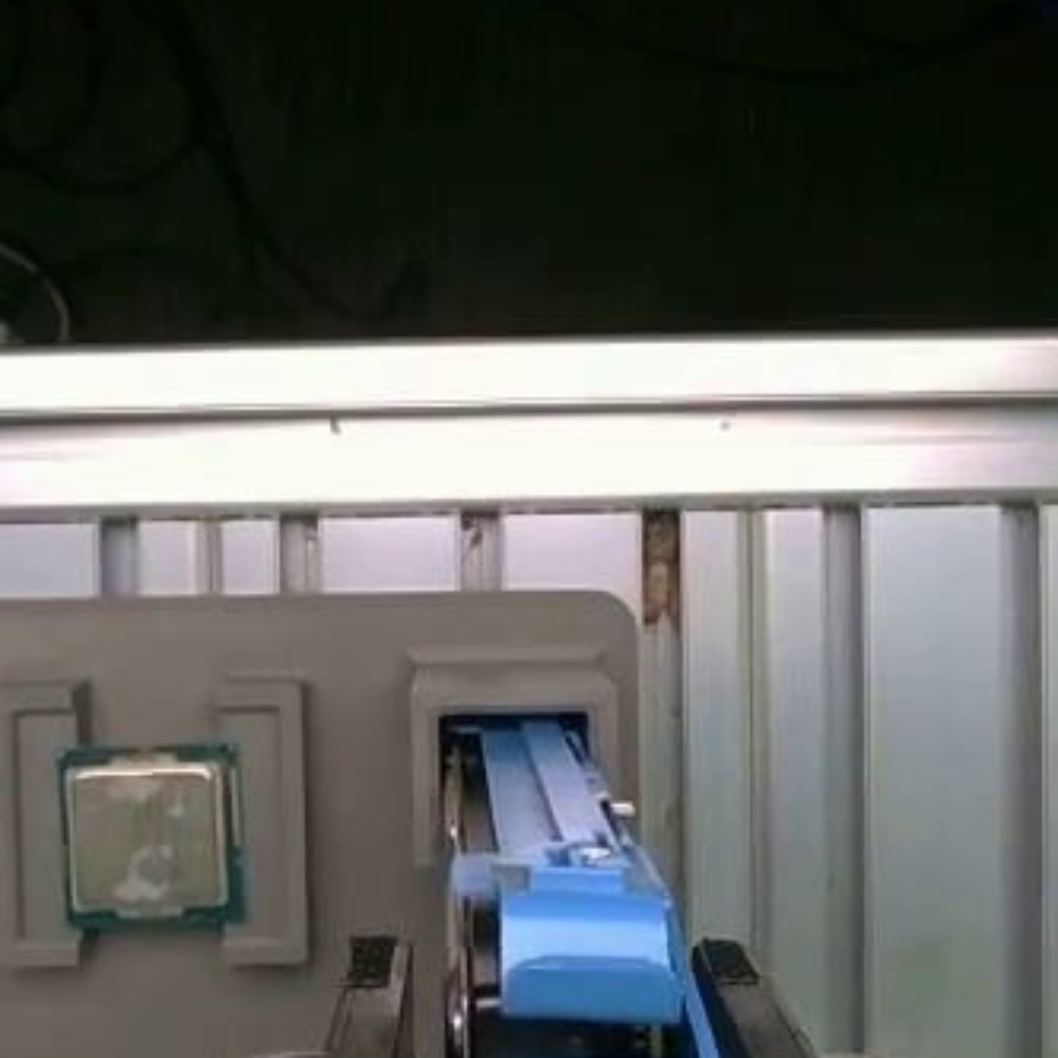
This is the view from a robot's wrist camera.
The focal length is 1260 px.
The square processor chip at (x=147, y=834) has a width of 4 centimetres.
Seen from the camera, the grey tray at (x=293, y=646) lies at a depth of 27 centimetres.
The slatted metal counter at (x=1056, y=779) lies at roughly 28 centimetres from the camera.
